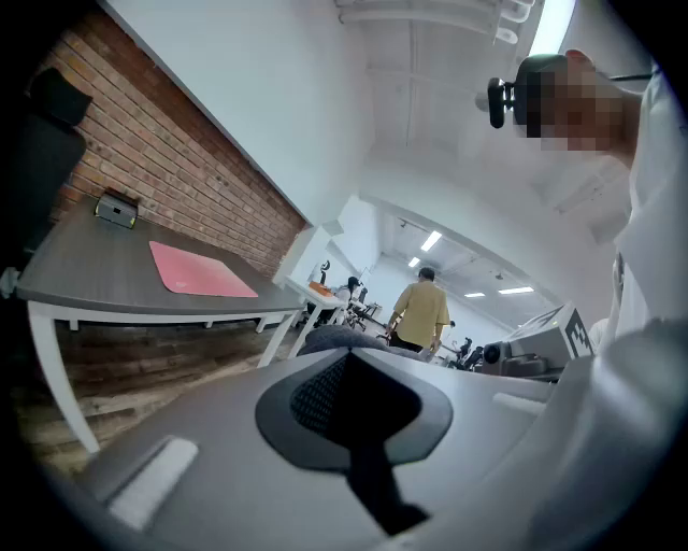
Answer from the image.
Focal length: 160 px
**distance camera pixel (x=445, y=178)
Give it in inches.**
66.0 inches

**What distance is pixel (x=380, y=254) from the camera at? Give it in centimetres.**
581.9 centimetres

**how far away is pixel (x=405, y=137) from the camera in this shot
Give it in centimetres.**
176.9 centimetres

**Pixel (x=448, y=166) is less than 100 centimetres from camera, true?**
Nope

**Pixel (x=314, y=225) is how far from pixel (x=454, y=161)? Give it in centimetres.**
204.0 centimetres

